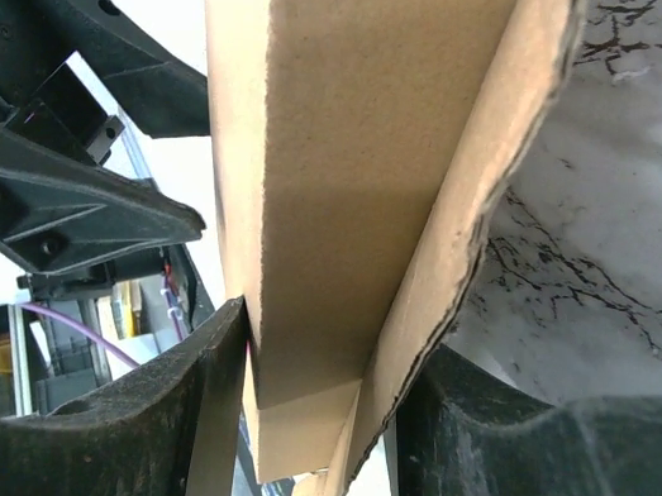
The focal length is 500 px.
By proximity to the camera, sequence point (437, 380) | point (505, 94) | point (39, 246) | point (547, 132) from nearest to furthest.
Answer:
point (505, 94) < point (437, 380) < point (547, 132) < point (39, 246)

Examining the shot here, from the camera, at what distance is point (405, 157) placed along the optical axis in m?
0.070

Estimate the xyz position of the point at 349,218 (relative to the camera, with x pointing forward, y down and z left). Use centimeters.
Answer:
(7.8, -0.5, -0.3)

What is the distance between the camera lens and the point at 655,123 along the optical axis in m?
0.092

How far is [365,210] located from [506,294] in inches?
2.90

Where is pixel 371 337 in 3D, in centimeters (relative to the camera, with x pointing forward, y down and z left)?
(10.8, 1.9, -0.9)

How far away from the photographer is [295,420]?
13.9cm

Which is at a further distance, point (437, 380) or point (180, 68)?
point (180, 68)

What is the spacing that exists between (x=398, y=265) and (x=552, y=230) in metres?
0.050

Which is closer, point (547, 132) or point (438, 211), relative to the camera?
point (438, 211)

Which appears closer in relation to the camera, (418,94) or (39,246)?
(418,94)

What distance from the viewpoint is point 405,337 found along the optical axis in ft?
0.291

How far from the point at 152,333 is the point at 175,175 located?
0.537 meters

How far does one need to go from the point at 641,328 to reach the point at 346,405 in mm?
74

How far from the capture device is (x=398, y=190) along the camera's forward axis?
7.4cm

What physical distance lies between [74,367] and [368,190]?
2.895m

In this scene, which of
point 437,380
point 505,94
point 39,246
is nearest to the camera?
point 505,94

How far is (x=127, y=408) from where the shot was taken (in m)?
0.071

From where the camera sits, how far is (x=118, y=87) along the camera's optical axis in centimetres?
23.2

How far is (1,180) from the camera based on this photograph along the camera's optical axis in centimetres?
19.2

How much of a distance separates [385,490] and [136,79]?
0.708 ft

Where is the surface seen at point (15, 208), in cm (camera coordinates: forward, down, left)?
(19.9, -1.6, 12.6)

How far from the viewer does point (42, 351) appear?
103.24 inches
